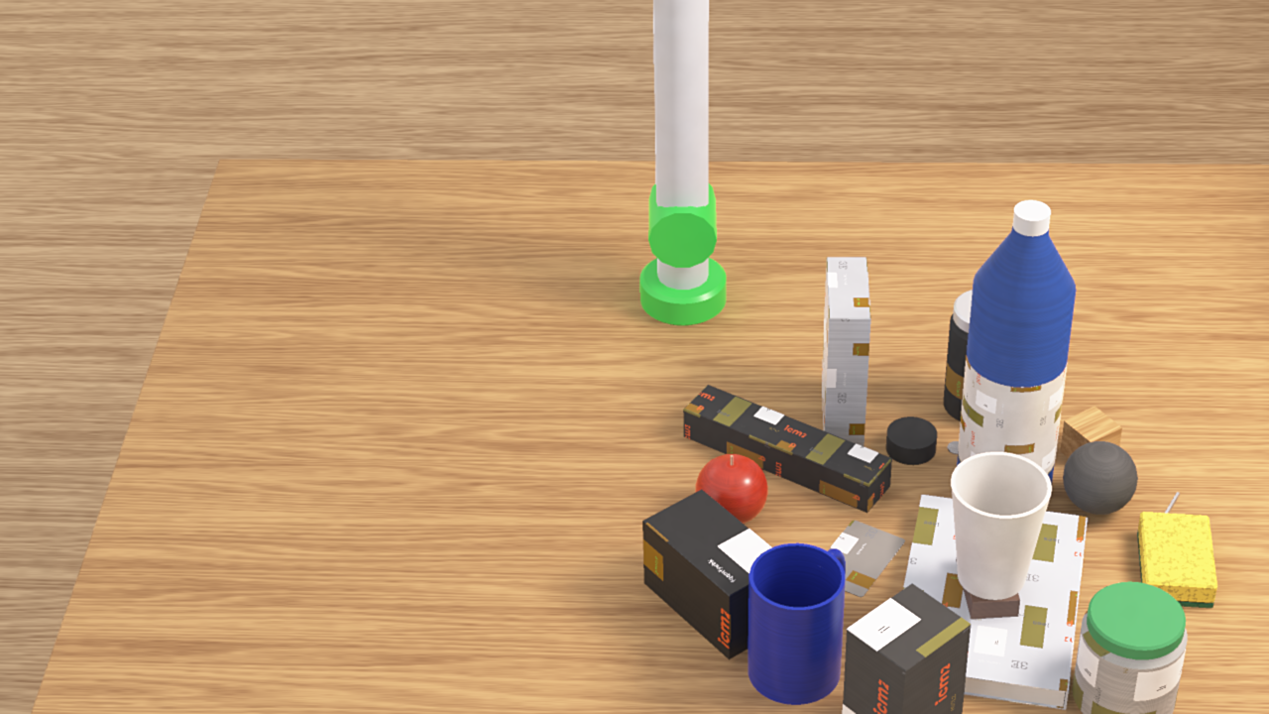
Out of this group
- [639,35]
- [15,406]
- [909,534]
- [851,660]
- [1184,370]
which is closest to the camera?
[851,660]

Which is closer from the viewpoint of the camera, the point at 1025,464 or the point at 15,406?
the point at 1025,464

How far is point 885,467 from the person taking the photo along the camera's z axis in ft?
6.74

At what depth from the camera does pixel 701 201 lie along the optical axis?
87.24 inches

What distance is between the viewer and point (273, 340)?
2278 mm

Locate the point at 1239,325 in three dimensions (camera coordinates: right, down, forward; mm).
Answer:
(611, -32, 2263)

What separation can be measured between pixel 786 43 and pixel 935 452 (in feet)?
7.10

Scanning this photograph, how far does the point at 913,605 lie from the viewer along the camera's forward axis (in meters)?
1.78

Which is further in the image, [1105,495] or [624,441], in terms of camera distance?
[624,441]

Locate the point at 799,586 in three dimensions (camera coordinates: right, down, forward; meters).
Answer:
(0.139, 0.194, 1.891)

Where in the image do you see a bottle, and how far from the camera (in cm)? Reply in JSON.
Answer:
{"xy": [1018, 345], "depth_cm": 192.1}

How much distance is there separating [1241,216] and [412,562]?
99.8 cm

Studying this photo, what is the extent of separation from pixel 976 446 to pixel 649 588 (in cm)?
31.9

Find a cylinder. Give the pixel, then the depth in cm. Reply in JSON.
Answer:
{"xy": [911, 440], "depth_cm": 210.3}

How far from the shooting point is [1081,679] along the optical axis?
1.84 meters

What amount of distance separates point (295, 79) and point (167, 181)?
0.38 m

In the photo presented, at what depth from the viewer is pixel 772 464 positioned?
2.09 meters

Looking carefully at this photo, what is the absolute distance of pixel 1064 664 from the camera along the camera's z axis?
187.2cm

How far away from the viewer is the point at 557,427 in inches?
85.07
